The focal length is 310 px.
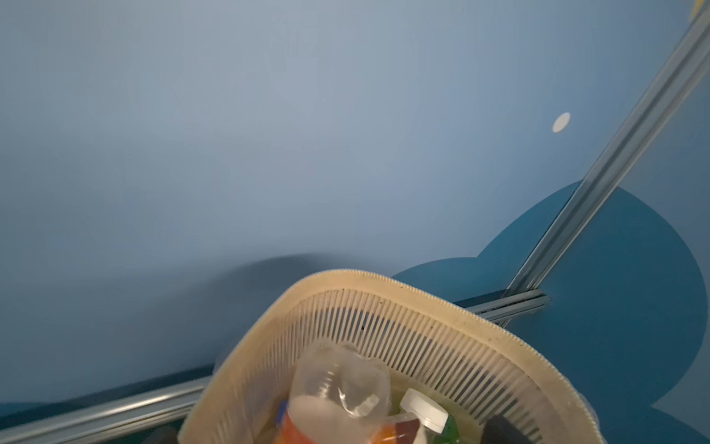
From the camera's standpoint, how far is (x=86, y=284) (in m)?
0.252

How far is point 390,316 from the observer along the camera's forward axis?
0.901ft

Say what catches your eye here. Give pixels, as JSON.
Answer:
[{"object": "orange-labelled bottle", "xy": [320, 438]}, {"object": "white cap", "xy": [424, 412]}]

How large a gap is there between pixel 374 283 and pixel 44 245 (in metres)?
0.267

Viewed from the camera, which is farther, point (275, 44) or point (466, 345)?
point (466, 345)

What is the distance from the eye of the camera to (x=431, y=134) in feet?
1.120

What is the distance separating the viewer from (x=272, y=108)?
24.9 centimetres

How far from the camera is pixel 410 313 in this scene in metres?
0.271

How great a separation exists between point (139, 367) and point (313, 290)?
0.257 meters

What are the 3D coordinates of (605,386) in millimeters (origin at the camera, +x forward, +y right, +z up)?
(569, 440, -272)

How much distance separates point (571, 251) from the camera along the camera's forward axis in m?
0.606

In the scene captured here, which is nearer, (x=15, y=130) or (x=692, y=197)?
(x=15, y=130)

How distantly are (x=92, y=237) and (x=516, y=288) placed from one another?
700 millimetres

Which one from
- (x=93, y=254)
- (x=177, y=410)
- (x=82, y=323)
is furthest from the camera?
(x=177, y=410)

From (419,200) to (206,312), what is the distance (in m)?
0.281

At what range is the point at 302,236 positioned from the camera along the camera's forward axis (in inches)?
13.31

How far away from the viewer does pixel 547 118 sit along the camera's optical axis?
16.13 inches

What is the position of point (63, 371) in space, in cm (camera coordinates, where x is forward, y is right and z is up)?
(28.9, -31.2, -14.8)
